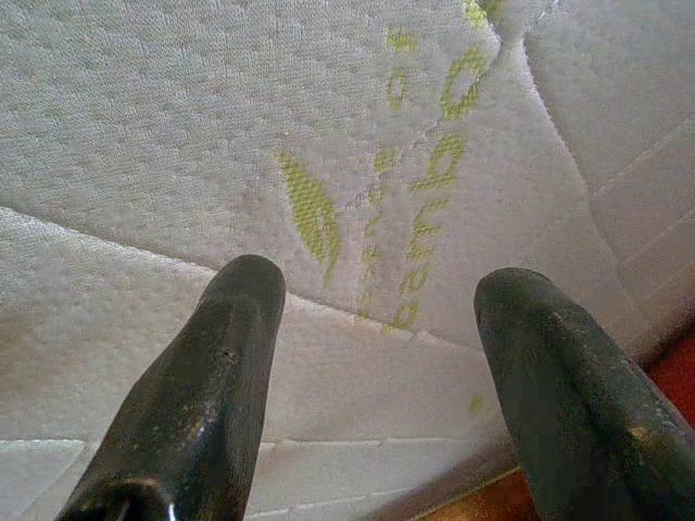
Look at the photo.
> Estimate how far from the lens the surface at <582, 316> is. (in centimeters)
7.2
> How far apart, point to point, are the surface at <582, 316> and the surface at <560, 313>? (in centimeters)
0.3
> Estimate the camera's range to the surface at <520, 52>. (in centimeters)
13.0
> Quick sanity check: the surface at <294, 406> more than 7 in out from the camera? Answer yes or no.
Yes.
